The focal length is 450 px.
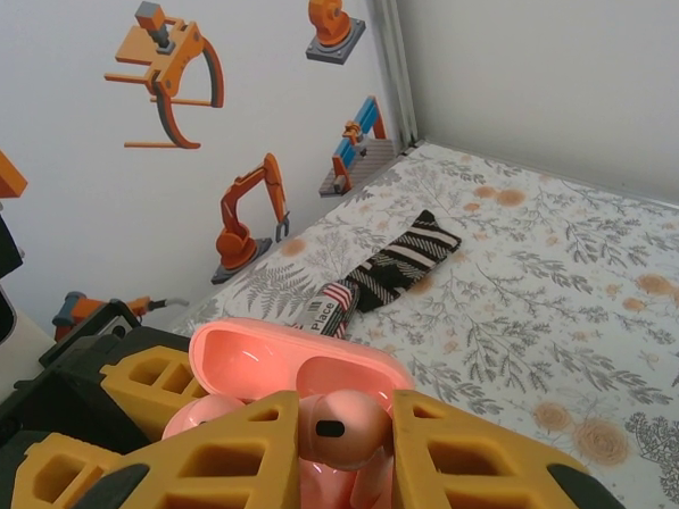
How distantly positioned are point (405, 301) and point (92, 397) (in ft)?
1.45

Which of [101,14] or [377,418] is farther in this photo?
[101,14]

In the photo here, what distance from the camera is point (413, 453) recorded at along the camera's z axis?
0.219ft

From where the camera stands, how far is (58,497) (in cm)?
11.3

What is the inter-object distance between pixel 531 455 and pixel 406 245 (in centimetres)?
55.1

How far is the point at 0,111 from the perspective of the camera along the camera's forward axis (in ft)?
1.61

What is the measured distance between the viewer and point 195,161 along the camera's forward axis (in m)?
0.65

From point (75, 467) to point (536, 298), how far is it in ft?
1.60

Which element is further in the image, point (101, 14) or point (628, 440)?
point (101, 14)

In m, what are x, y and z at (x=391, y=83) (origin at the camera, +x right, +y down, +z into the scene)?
(0.096, -0.313, 0.814)

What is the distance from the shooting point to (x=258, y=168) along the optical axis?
0.72 meters

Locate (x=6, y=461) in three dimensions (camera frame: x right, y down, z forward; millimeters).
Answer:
(-89, 55, 119)

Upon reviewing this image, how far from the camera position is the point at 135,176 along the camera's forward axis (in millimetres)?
607

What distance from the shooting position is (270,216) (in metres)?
0.77

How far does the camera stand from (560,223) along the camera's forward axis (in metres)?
0.58

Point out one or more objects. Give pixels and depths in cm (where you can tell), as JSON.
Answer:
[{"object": "open case", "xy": [276, 361], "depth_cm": 11.1}, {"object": "seated earbud", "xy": [200, 417]}]

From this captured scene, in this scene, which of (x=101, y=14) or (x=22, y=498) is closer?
(x=22, y=498)

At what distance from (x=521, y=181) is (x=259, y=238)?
1.419 ft
